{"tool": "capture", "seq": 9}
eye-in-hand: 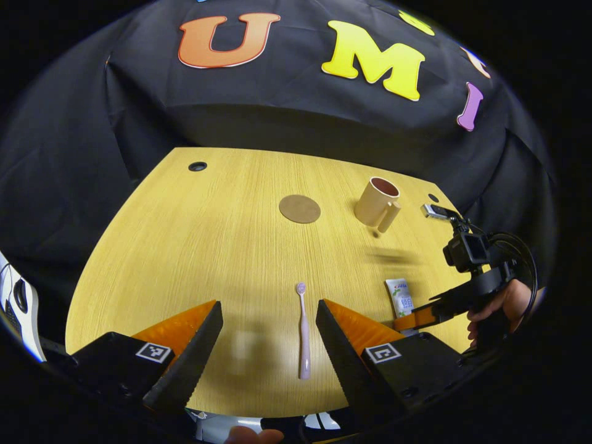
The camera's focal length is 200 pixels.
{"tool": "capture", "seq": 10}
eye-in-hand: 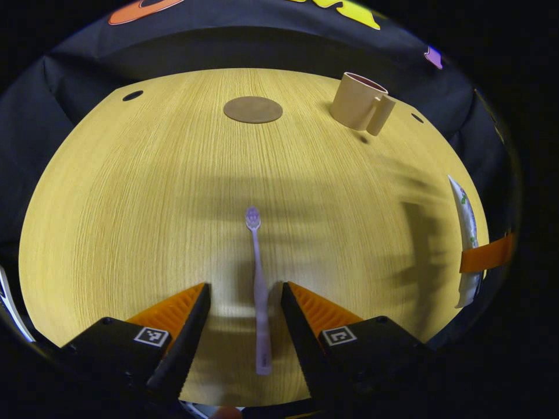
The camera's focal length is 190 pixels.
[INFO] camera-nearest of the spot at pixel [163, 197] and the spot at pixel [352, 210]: spot at pixel [163, 197]
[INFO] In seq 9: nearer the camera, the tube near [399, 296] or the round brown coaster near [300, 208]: tube
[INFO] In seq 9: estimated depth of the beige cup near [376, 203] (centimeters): 32
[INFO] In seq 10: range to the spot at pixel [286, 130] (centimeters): 23
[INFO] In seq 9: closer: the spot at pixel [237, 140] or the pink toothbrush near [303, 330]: pink toothbrush near [303, 330]
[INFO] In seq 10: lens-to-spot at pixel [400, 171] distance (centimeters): 25
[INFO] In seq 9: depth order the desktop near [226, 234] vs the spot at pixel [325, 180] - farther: spot at pixel [325, 180]
